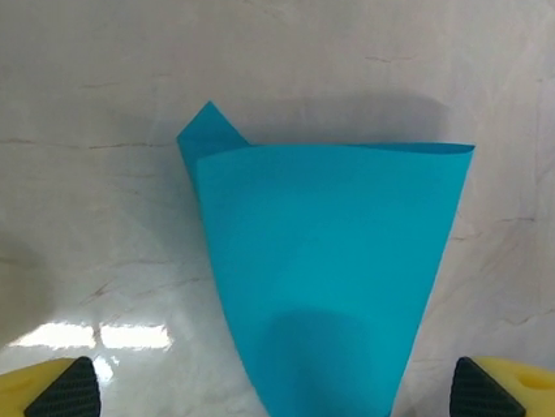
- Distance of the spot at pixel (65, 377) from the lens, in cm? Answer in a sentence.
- From where the picture was taken, the spot at pixel (65, 377) is about 8.1 centimeters away.
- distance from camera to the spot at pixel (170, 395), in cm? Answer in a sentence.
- The image puts the spot at pixel (170, 395) at a depth of 12.9 centimeters.
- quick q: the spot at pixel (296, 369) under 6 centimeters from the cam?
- nope
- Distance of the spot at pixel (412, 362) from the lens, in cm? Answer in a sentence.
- The distance from the camera to the spot at pixel (412, 362) is 19.0 centimeters.
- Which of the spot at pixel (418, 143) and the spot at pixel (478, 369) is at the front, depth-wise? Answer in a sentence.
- Comparing the spot at pixel (418, 143) and the spot at pixel (478, 369), the smaller distance from the camera belongs to the spot at pixel (478, 369).
